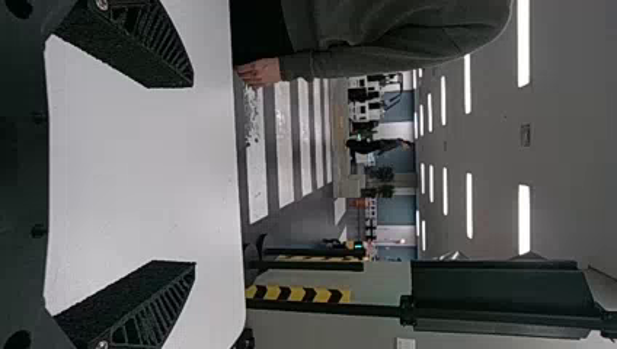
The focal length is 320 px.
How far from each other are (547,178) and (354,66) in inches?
130.33

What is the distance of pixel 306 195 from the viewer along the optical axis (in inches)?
170.32

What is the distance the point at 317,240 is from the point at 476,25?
4487 mm

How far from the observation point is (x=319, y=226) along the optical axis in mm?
5177

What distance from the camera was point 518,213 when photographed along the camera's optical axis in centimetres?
382.3

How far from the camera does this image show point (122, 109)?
0.369m

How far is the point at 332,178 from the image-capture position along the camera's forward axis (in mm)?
6476

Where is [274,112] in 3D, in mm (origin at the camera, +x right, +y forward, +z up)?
(-390, 3151, 603)

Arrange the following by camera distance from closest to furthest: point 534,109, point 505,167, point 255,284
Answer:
point 255,284 → point 534,109 → point 505,167

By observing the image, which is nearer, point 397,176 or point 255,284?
point 255,284

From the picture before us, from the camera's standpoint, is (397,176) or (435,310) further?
(397,176)

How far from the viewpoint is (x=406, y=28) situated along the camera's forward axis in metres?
0.780

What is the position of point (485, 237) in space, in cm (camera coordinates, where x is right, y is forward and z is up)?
(283.1, 518.0, -106.7)

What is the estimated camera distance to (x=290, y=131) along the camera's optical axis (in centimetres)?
366.6

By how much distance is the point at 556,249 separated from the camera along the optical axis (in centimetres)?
306.3

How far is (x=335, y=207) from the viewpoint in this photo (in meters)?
6.842

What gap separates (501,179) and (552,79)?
1.715 metres

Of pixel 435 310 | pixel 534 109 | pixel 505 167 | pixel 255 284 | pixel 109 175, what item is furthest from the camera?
pixel 505 167

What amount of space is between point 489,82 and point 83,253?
558.4 centimetres

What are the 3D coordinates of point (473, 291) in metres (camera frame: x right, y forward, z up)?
(0.722, 1.415, -0.535)

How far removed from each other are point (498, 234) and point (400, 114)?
5.339 m

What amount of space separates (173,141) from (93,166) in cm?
13.9

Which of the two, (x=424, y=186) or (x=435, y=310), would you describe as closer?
(x=435, y=310)
